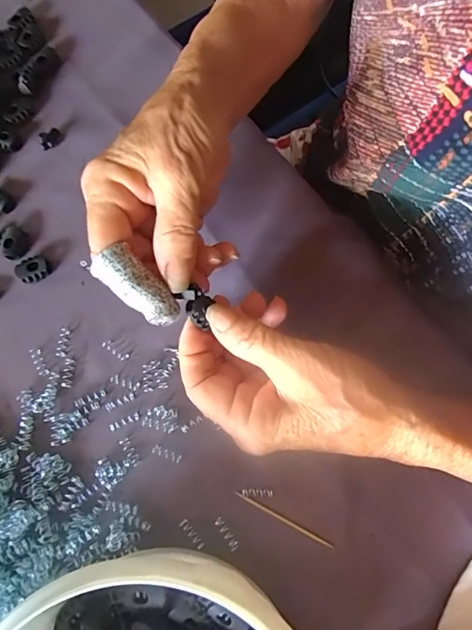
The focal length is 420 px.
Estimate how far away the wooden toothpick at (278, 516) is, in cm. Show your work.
Opposite edges: (235, 492), (333, 548)
Actual span ≈ 6.5 cm
Span in pixels = √((333 - 235)² + (548 - 492)²) = 113 px
Depth = focal length · actual span / span in pixels = 420 · 6.5 / 113 = 24.2 cm
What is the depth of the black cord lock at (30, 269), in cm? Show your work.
Opposite edges: (16, 277), (50, 263)
Actual span ≈ 2.5 cm
Span in pixels = √((50 - 16)² + (277 - 263)²) = 37 px
Depth = focal length · actual span / span in pixels = 420 · 2.5 / 37 = 28.4 cm
